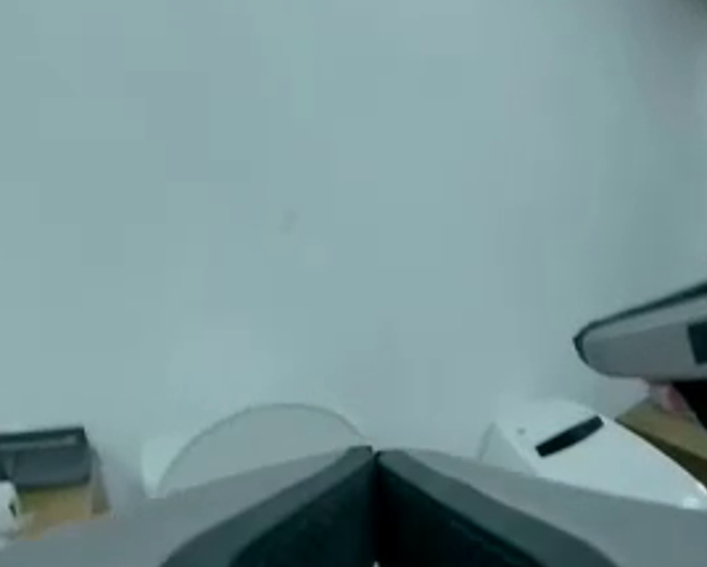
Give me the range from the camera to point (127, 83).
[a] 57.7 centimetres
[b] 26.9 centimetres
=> a
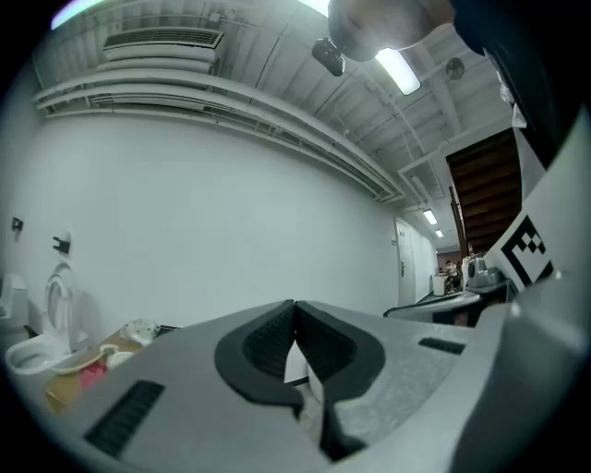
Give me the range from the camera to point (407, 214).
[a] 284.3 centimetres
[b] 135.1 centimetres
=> a
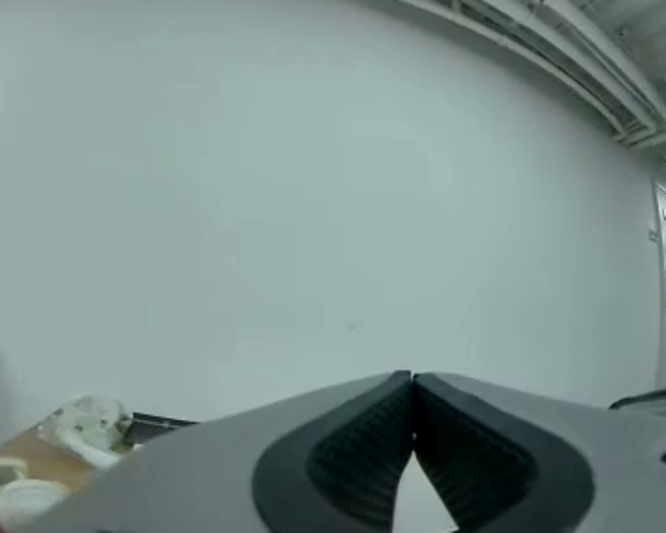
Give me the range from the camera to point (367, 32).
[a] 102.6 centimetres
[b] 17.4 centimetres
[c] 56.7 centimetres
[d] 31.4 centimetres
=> a
